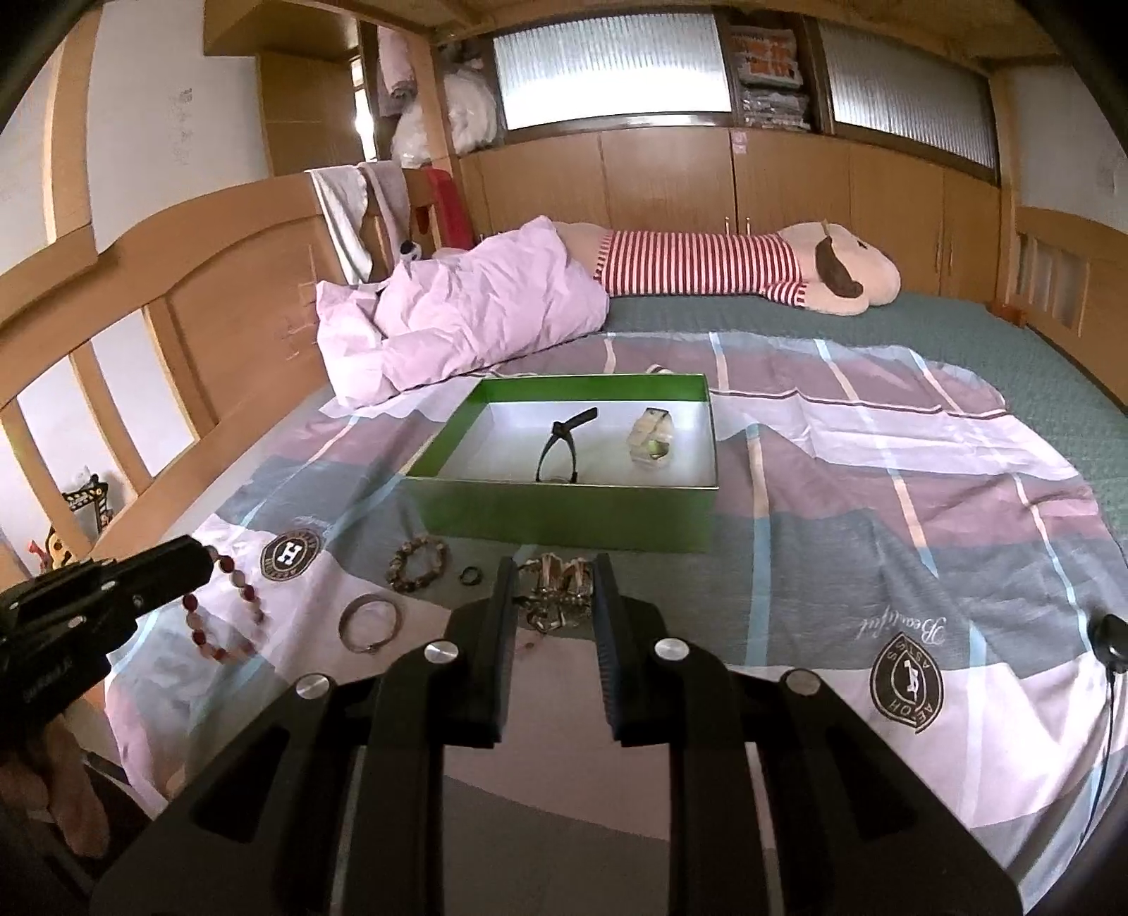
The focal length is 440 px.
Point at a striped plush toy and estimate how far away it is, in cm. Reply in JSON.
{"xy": [741, 268], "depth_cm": 93.0}
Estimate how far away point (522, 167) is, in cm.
111.7
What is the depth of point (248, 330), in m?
0.576
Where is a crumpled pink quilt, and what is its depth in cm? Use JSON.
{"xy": [459, 318], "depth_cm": 71.4}
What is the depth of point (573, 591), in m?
0.130
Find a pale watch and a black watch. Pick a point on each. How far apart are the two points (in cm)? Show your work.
Pale watch: pixel (654, 437), depth ≈ 43.6 cm
Black watch: pixel (565, 435), depth ≈ 40.6 cm
Difference across the image ≈ 9.2 cm
Depth difference = 43.6 - 40.6 = 3.0 cm
Straight-line distance = sqrt(difference across the image^2 + depth difference^2) = sqrt(9.2^2 + 3.0^2) = 9.7 cm
